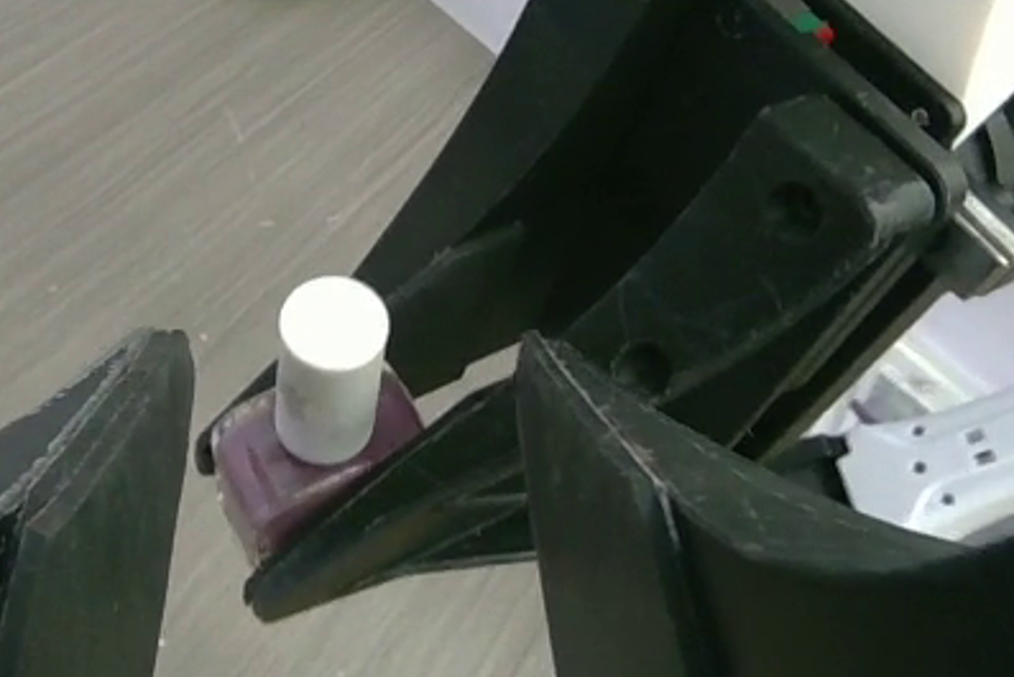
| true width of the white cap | 1.5 cm |
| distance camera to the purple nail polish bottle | 15.0 cm |
